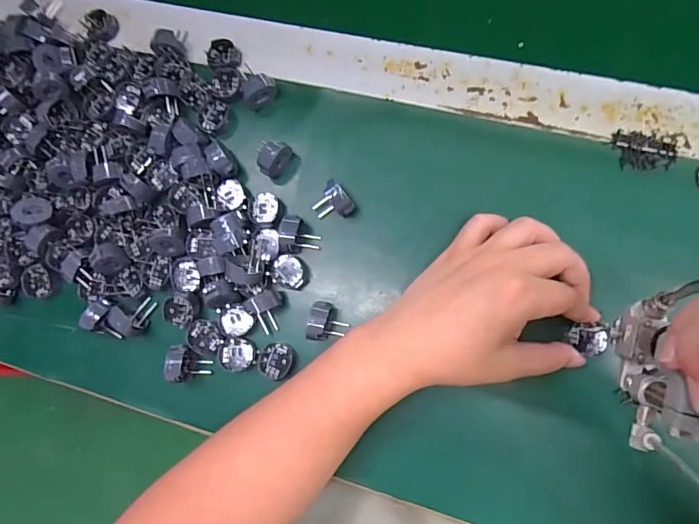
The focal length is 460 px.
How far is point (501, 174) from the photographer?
0.37 m

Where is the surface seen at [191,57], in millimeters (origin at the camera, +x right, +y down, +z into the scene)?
(-137, -178, 399)

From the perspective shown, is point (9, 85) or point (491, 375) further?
point (9, 85)

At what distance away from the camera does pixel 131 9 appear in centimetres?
41.8

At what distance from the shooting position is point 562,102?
1.155ft

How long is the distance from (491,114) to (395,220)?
0.11 metres

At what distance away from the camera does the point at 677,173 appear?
0.34 metres

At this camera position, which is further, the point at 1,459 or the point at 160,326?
the point at 1,459

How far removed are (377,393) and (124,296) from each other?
230 mm

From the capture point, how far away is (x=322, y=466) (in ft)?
1.01

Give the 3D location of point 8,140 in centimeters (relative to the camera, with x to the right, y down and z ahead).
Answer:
(-29.2, -10.4, 39.4)

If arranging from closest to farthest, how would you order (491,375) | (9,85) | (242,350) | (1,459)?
(491,375) → (242,350) → (9,85) → (1,459)

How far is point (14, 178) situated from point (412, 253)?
1.133ft

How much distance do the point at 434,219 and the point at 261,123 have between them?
0.17m

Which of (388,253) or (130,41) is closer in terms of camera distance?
(388,253)

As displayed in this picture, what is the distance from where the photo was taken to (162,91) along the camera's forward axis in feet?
1.26

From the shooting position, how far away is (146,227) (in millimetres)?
378

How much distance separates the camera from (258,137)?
38.4 cm

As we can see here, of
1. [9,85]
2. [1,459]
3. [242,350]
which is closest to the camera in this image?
[242,350]

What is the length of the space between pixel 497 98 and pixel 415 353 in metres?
0.21

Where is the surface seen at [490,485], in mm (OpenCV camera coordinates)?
(102, 162, 334)

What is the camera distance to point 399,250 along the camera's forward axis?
374mm

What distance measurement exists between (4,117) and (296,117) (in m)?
0.26
